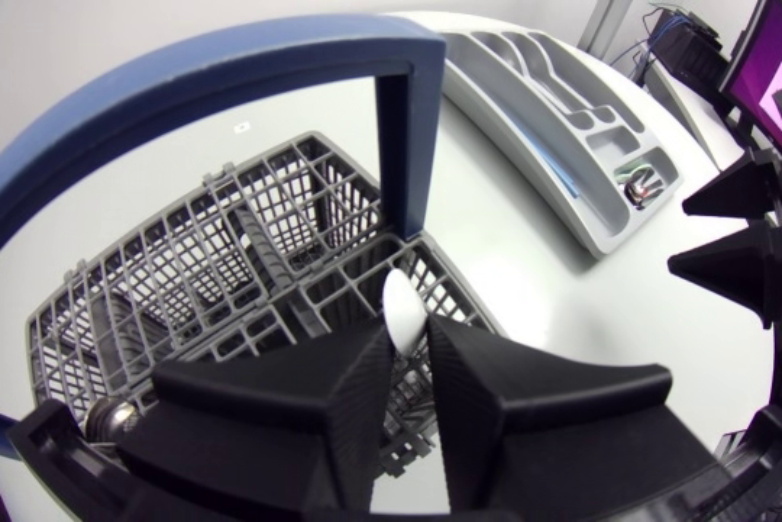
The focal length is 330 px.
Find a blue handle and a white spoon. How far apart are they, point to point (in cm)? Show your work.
Blue handle: pixel (403, 118), depth ~ 8.1 cm
White spoon: pixel (401, 308), depth ~ 9.8 cm
Difference across the image ~ 5.2 cm
Depth difference = 9.8 - 8.1 = 1.7 cm
Distance = sqrt(difference across the image**2 + depth difference**2) = sqrt(5.2**2 + 1.7**2) = 5.5 cm
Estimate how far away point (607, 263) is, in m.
0.296
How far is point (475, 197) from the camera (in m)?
0.313
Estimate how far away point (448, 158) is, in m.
0.337
